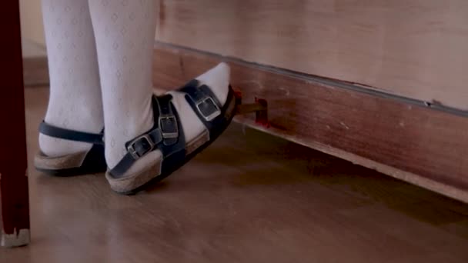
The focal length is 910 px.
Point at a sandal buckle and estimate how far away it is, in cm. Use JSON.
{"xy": [143, 145], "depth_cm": 131.5}
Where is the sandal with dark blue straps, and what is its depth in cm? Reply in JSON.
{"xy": [172, 136], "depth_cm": 133.3}
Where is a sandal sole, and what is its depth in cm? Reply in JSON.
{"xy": [71, 161], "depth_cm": 141.4}
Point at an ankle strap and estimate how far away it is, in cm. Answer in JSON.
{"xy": [71, 134], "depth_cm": 139.4}
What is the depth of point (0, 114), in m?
1.11
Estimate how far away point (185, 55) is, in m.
1.67
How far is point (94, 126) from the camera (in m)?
1.42
